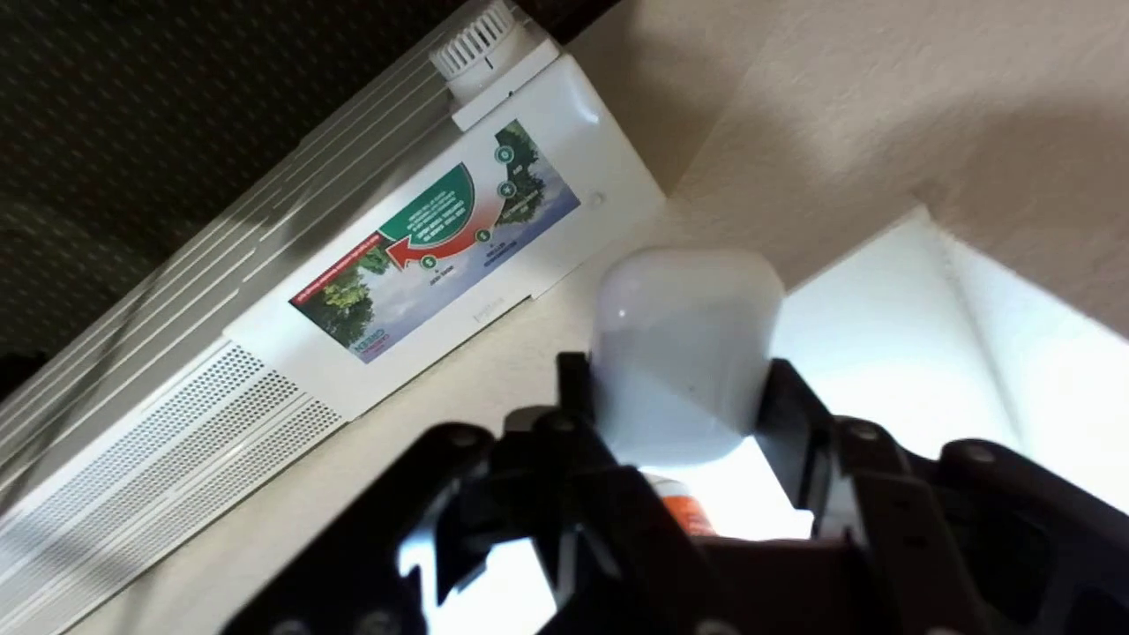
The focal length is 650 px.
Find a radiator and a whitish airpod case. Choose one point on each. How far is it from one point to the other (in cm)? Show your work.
Radiator: pixel (493, 238), depth ≈ 46.2 cm
Whitish airpod case: pixel (684, 353), depth ≈ 14.9 cm
Gap in the image plane ≈ 10.3 cm
Depth gap = 46.2 − 14.9 = 31.3 cm
Total distance = √(gap in the image plane² + depth gap²) = √(10.3² + 31.3²) = 33.0 cm
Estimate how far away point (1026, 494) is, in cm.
10.8
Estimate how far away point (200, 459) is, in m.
0.509
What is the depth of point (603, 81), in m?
0.724
